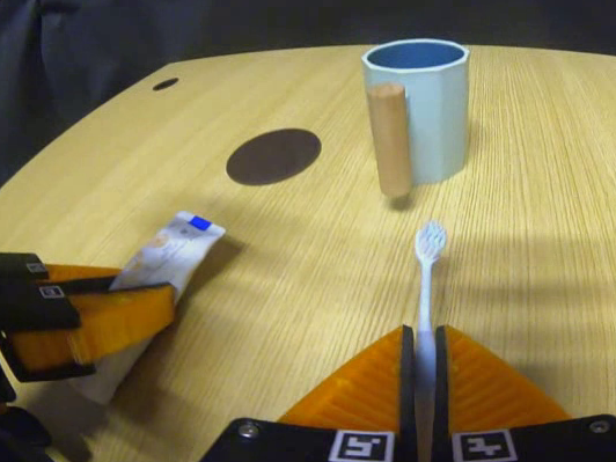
[INFO] pixel <303, 425> z-depth: 8.8 centimetres
[INFO] more remote of pixel <559, 372> and the cup at <439, 118>: the cup at <439, 118>
[INFO] real distance the cup at <439, 118> to pixel <559, 372>: 18.7 centimetres
[INFO] distant one of pixel <365, 4>, pixel <601, 323>: pixel <365, 4>
[INFO] pixel <167, 35> depth: 64.8 centimetres
[INFO] pixel <567, 335> depth value: 15.2 centimetres
[INFO] distance between pixel <601, 323> and pixel <365, 4>: 53.4 centimetres
